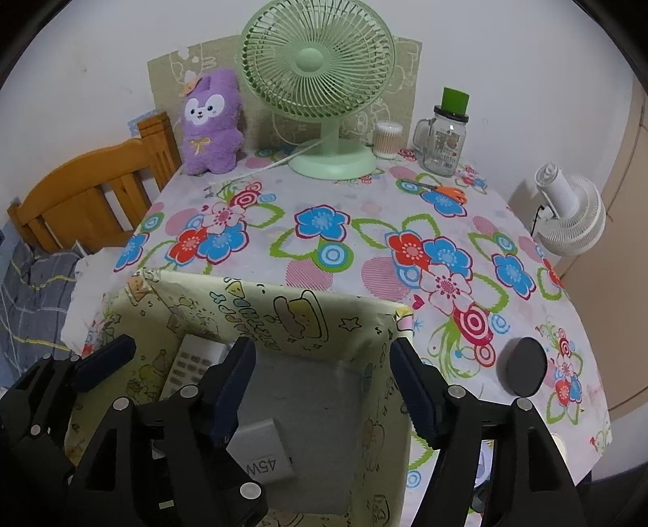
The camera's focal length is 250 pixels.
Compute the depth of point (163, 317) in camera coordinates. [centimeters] 17.3 cm
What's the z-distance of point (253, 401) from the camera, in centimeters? 17.9 cm
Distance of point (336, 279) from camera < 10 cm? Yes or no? No
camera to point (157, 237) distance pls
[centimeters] 31.8 cm
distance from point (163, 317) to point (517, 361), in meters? 0.334 m
